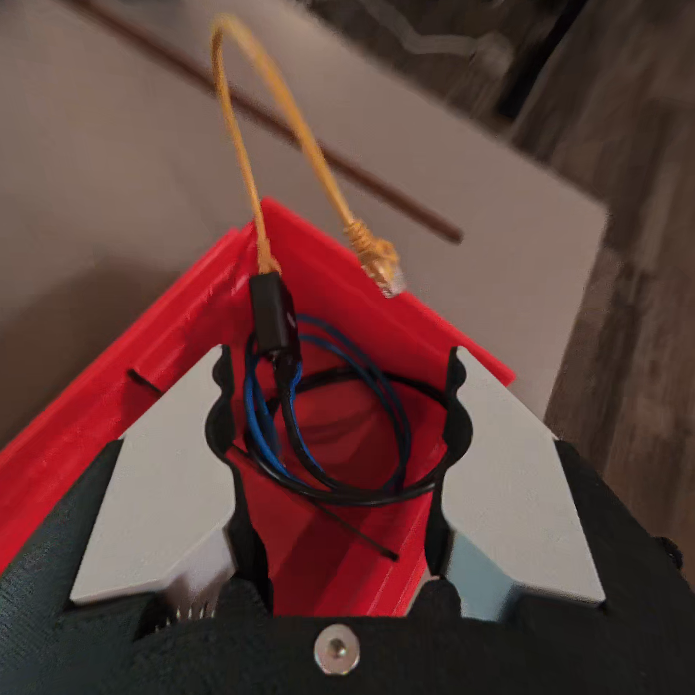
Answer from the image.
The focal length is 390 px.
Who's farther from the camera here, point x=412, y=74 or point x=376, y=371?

Point x=412, y=74

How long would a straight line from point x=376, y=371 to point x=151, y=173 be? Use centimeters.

28.1 centimeters

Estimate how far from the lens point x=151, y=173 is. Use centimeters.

37.8 centimeters

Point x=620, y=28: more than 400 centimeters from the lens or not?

No

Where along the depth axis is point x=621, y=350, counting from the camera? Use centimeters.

136.2 centimeters

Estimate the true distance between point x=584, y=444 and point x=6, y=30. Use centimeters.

146.1 centimeters

